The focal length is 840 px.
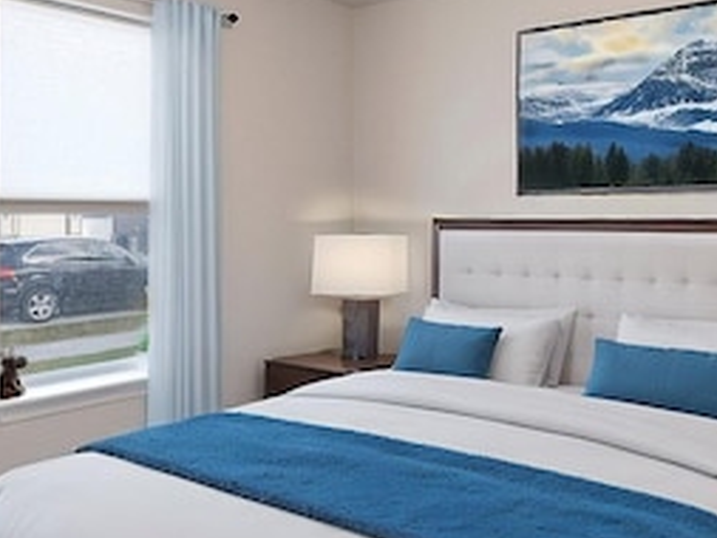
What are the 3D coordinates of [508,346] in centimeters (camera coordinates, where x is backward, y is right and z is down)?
(-360, 65, 33)

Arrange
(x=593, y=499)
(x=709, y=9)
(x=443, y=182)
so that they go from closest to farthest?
1. (x=593, y=499)
2. (x=709, y=9)
3. (x=443, y=182)

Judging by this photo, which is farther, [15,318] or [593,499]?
[15,318]

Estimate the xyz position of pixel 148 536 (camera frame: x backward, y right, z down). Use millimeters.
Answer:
(-2058, -501, 638)

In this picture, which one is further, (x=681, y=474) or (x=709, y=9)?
(x=709, y=9)

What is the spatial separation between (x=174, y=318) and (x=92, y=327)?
0.36 meters

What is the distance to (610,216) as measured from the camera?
12.5ft

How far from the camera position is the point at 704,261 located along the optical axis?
3.43 meters

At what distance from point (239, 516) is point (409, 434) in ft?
2.62

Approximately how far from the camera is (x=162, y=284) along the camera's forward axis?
12.5ft

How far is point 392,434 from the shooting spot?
277cm

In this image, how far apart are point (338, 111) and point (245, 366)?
153cm

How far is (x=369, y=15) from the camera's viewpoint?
472 centimetres

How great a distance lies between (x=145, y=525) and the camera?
6.90 ft

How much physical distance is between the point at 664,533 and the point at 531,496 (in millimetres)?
338

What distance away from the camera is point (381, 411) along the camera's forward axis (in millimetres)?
3033

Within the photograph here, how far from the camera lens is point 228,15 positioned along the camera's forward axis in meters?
4.07

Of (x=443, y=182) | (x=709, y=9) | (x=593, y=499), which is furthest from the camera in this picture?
(x=443, y=182)

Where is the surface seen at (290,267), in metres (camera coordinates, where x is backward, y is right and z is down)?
(-4.50, -0.36, -0.02)

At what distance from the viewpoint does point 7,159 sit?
11.1 ft

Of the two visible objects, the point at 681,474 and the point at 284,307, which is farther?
the point at 284,307

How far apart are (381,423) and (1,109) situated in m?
1.96

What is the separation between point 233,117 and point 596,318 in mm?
1990
